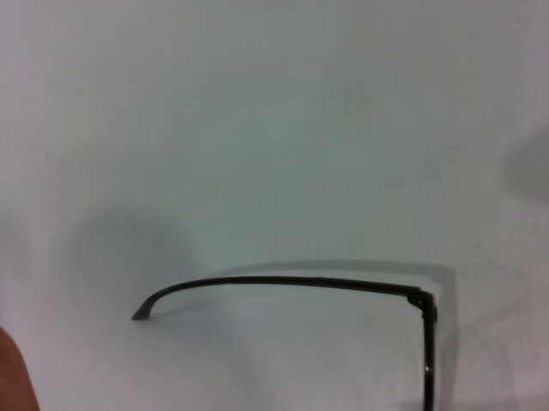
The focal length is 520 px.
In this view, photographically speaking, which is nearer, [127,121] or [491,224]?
[491,224]

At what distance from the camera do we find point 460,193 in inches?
9.54

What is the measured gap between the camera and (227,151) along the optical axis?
0.919ft

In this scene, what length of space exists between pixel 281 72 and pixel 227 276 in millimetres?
114

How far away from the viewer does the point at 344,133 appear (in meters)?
0.266

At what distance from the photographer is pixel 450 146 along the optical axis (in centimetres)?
24.8

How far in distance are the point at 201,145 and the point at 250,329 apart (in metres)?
0.103

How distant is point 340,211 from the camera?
0.840 feet

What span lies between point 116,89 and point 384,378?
0.708 feet

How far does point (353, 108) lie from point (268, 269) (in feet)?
0.307

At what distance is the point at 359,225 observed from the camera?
0.826ft

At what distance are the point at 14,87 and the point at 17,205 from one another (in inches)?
3.13

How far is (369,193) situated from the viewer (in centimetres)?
25.5

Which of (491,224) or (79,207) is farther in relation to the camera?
(79,207)

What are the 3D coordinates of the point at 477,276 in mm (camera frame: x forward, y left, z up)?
(231, -87, -31)

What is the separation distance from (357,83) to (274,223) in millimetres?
84

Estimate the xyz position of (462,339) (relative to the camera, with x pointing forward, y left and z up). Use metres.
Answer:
(0.226, -0.079, -0.057)

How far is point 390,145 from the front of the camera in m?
0.258

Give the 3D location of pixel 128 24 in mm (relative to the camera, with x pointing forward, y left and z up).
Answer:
(317, 92, 111)

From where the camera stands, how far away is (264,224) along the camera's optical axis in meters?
0.263

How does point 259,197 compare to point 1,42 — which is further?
point 1,42
